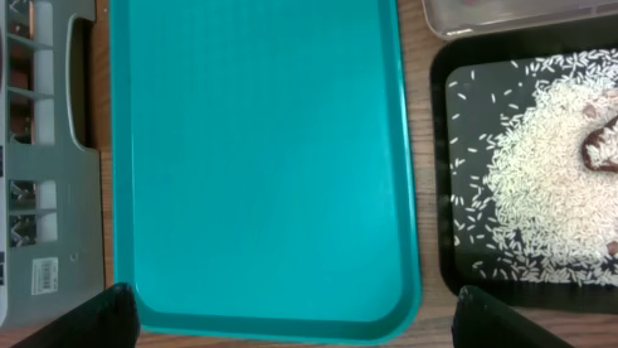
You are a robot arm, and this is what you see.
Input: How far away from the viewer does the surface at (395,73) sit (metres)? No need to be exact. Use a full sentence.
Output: Seen from the camera, the surface at (395,73) lies at a depth of 0.33 metres.
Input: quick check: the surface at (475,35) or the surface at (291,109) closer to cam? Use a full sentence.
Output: Comparing the surface at (475,35) and the surface at (291,109), the smaller distance from the camera belongs to the surface at (475,35).
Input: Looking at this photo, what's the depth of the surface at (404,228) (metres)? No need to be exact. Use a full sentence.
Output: The distance from the camera to the surface at (404,228) is 0.33 metres.
